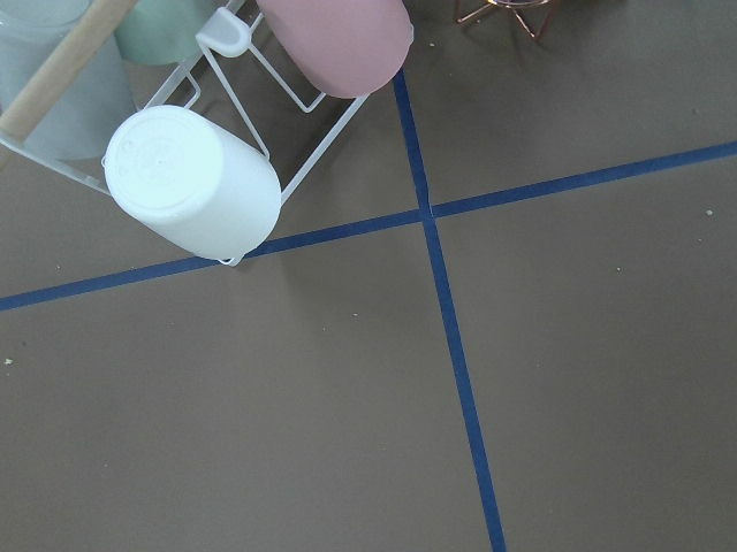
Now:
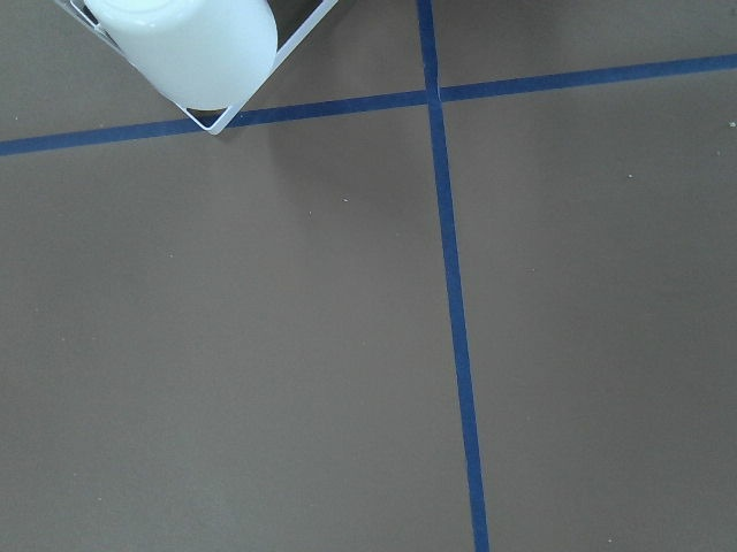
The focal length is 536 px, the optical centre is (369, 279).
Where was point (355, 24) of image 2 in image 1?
[350, 158]
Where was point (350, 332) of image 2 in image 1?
[370, 439]
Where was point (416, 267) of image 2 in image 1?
[426, 371]
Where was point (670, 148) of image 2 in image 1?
[654, 240]
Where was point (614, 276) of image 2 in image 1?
[616, 365]
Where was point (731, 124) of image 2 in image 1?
[708, 212]
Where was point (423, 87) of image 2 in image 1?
[416, 207]
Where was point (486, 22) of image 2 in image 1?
[468, 144]
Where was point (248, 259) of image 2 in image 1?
[270, 377]
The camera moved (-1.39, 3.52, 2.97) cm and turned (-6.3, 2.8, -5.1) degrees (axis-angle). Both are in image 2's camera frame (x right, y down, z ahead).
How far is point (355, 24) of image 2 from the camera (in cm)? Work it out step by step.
Same point in image 1: (350, 158)
Lens distortion: small
Without the rotation = (350, 158) rotated by (6.3, -2.8, 5.1) degrees = (337, 91)
Disparity in y = 91 - 24 = 67 px
Pixels from centre = 91 - 279 = -188 px
Depth = (focal length × move down - pixels from centre × move ahead) / disparity = (536 × 3.52 - (-188) × 2.97) / 67 = (1886.72 - (-558.36)) / 67 = 2445.08 / 67 = 36.5 cm
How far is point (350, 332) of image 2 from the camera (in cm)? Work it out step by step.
Same point in image 1: (370, 439)
Lens distortion: small
Without the rotation = (370, 439) rotated by (6.3, -2.8, 5.1) degrees = (333, 375)
Disparity in y = 375 - 332 = 43 px
Pixels from centre = 375 - 279 = 96 px
Depth = (focal length × move down - pixels from centre × move ahead) / disparity = (536 × 3.52 - 96 × 2.97) / 43 = (1886.72 - 285.12) / 43 = 1601.6 / 43 = 37.2 cm
